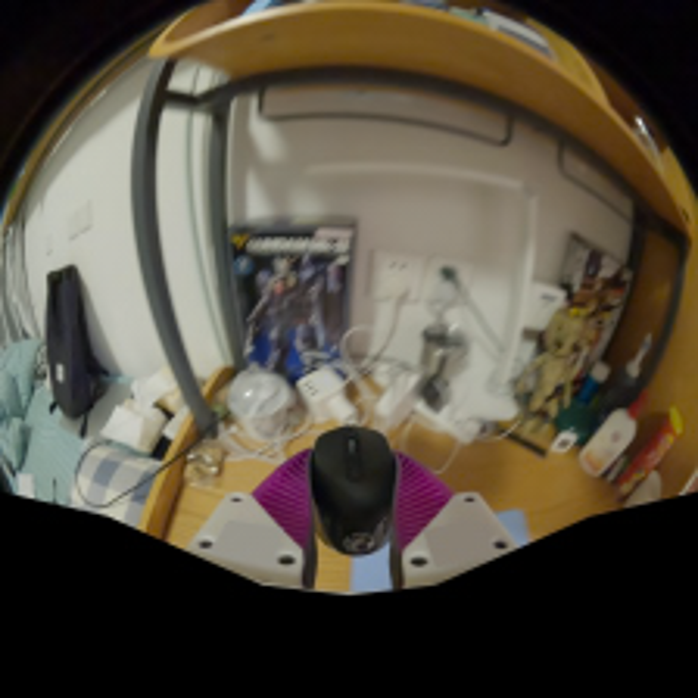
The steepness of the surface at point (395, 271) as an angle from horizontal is 84 deg.
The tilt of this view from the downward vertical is 53 deg.
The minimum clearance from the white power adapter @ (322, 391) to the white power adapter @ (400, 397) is 0.03 m.
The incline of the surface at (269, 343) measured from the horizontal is 88 deg.
